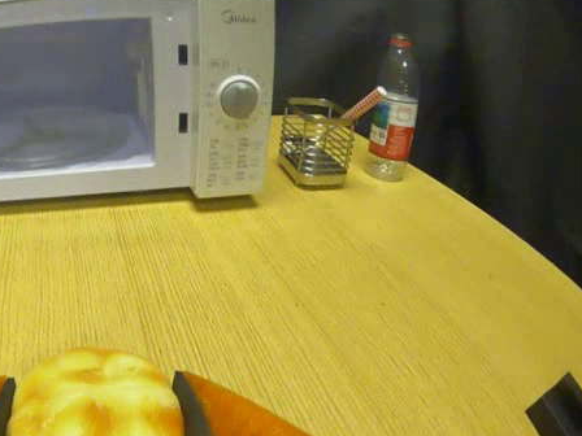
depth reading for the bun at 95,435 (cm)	9.3
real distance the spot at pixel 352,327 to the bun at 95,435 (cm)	24.8
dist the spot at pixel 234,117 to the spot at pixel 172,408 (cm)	32.7
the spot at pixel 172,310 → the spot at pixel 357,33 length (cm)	71.9
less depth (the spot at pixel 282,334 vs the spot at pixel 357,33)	spot at pixel 282,334
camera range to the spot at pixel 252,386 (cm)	25.1
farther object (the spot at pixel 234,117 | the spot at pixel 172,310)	spot at pixel 234,117
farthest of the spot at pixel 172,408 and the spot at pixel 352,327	spot at pixel 352,327
